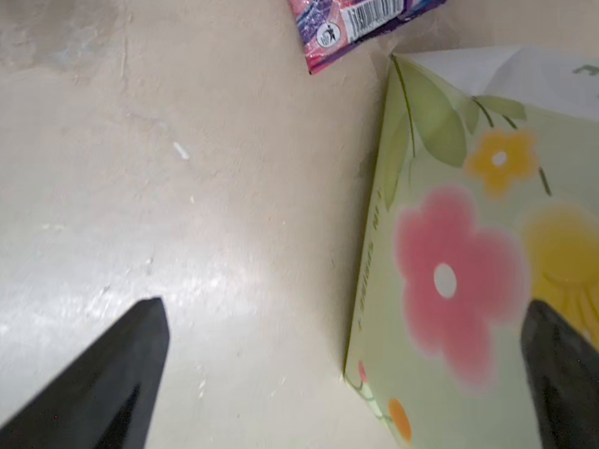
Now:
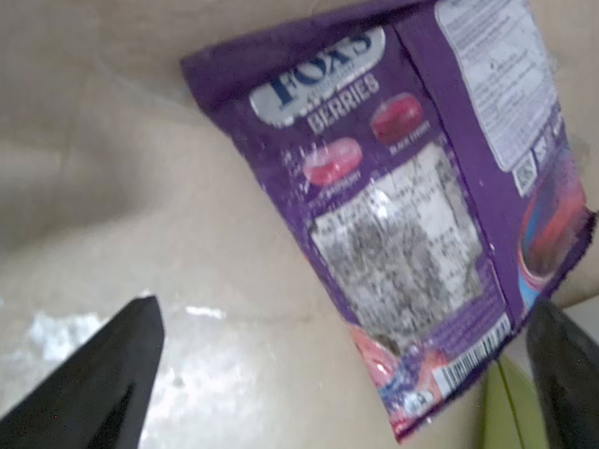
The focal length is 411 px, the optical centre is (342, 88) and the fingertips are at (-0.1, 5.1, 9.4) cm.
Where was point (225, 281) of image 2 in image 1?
out of view
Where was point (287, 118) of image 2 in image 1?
out of view
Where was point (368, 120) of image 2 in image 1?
out of view
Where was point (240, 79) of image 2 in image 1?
out of view
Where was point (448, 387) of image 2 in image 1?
[352, 32]
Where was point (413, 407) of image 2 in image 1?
[324, 39]
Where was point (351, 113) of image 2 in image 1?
out of view
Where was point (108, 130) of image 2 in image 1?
out of view
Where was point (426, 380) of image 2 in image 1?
[335, 16]
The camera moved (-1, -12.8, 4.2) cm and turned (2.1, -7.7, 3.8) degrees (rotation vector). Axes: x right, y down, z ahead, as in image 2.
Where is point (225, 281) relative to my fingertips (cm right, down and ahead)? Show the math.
Same point in image 1: out of view, so can't triangulate
Estimated depth ≈ 13.1 cm
Right of the camera ≈ -3.7 cm
Down from the camera ≈ 5.8 cm
Offset = (right, down, depth) − fingertips = (-3.7, 5.8, 13.1) − (-0.1, 5.1, 9.4) = (-3.6, 0.7, 3.7) cm
Between the fingers? no
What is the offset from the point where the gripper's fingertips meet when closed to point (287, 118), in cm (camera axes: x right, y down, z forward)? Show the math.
Same point in image 1: out of view, so can't triangulate
Estimated depth ≈ 11.5 cm
Right of the camera = (x − centre x) × depth / focal length = (287 − 342) × 11.5 / 411 = -1.5 cm
Down from the camera = (y − centre y) × depth / focal length = (118 − 88) × 11.5 / 411 = 0.8 cm
Offset = (right, down, depth) − fingertips = (-1.5, 0.8, 11.5) − (-0.1, 5.1, 9.4) = (-1.4, -4.3, 2.1) cm
Between the fingers? no
